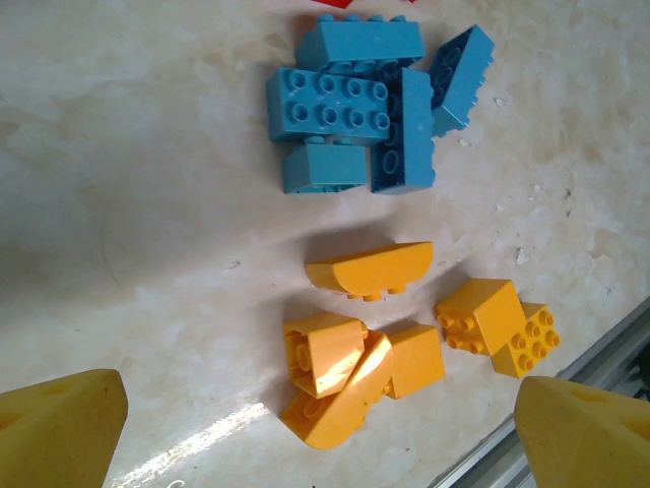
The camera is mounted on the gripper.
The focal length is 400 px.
1. Find the depth of the blue legos located at (355, 102).
(1) 35.7 centimetres
(2) 21.1 centimetres
(3) 60.4 centimetres
(4) 102.2 centimetres
(2)
2. quick q: the spot at (269, 27) under 40 centimetres from the cam?
(1) No
(2) Yes
(2)
3. So how far away from us is the spot at (412, 124) in this picture?
(1) 21.3 centimetres
(2) 43.7 centimetres
(3) 10.4 centimetres
(1)
4. Based on this photo, what's the distance between the spot at (269, 27) and the blue legos located at (355, 102)?
(1) 1.4 centimetres
(2) 2.9 centimetres
(3) 6.1 centimetres
(4) 0.6 centimetres
(3)
5. Please estimate how far the spot at (509, 446) lies from the spot at (58, 337).
(1) 51.5 centimetres
(2) 17.0 centimetres
(3) 29.6 centimetres
(4) 89.8 centimetres
(3)
6. Between the spot at (130, 24) and the spot at (412, 124), what's the distance?
(1) 7.5 centimetres
(2) 2.0 centimetres
(3) 14.5 centimetres
(4) 3.9 centimetres
(3)
7. Tell me the distance from the viewpoint to the spot at (61, 236).
(1) 16.5 centimetres
(2) 66.1 centimetres
(3) 26.2 centimetres
(4) 41.7 centimetres
(1)
